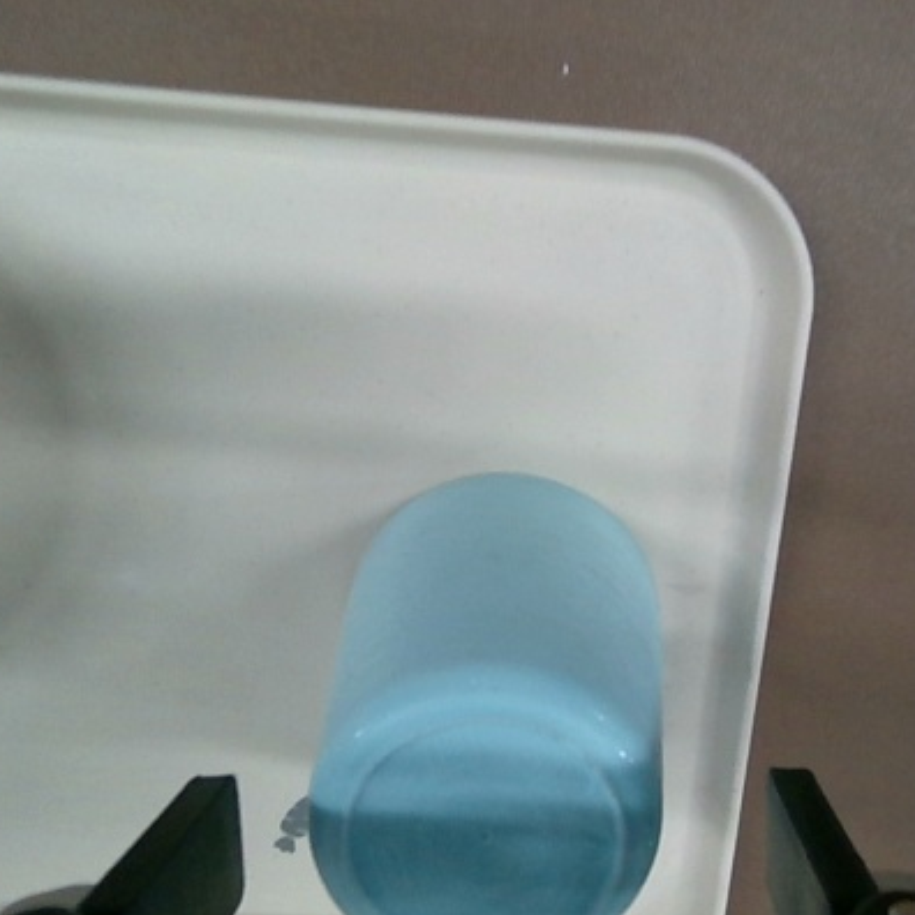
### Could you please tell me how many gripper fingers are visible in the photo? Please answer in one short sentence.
There are two gripper fingers visible.

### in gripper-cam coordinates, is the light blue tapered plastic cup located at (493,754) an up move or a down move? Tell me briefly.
Up.

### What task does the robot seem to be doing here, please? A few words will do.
Grasping or placing a blue cup

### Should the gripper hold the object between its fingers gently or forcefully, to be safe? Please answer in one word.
Gently

